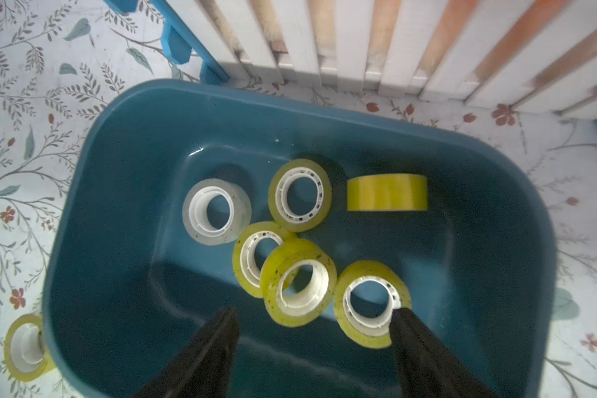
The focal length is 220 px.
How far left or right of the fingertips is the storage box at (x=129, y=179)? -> left: 5.0 in
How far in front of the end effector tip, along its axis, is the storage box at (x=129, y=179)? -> ~3.1 in
